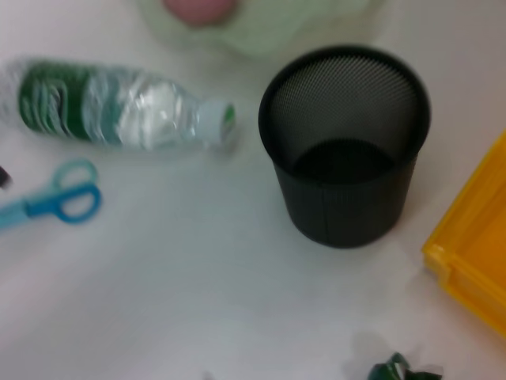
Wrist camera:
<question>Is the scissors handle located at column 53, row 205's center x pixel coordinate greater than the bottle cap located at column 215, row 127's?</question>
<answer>No</answer>
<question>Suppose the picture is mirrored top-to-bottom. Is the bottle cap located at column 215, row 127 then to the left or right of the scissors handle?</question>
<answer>Right</answer>
